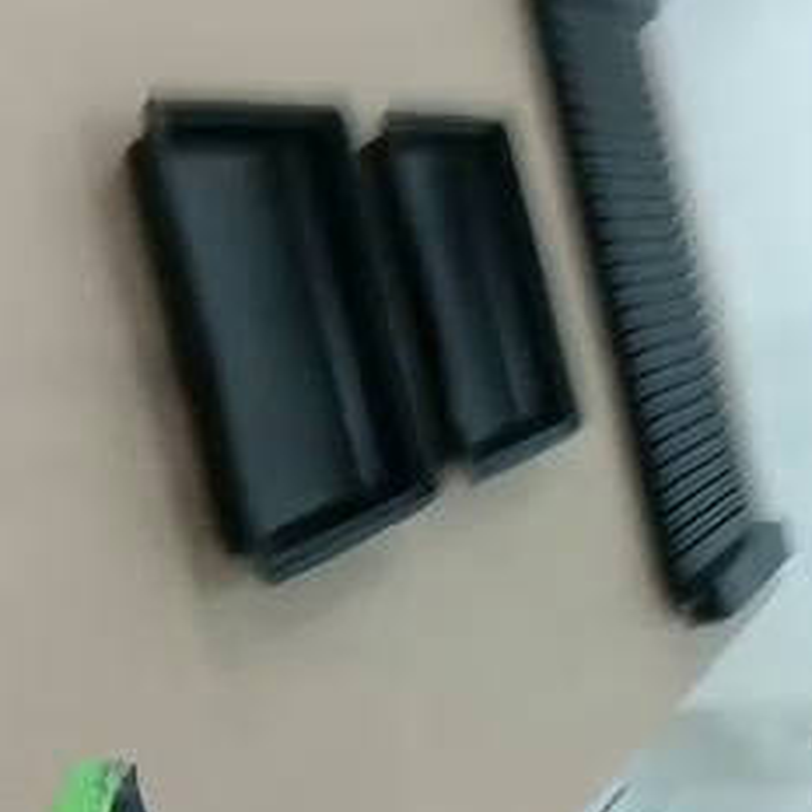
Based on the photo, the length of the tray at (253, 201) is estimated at 190 mm.
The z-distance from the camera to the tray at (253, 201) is 547 mm.
